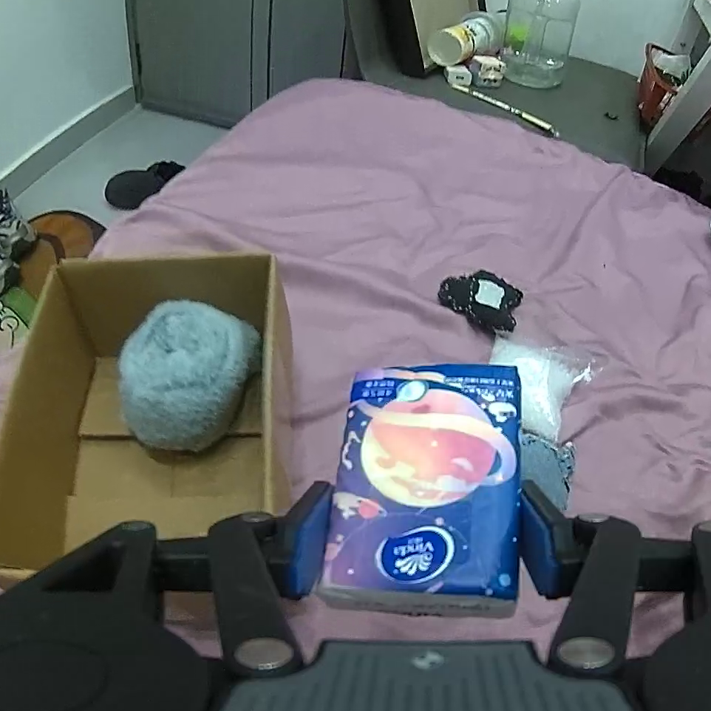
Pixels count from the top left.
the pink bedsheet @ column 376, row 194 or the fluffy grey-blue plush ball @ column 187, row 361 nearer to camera Going with the fluffy grey-blue plush ball.
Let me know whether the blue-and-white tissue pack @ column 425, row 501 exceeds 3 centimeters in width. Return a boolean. true
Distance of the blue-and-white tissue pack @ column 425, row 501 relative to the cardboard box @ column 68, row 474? I get 29.2 centimeters.
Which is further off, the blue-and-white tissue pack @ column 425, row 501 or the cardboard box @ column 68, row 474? The cardboard box is the farther one.
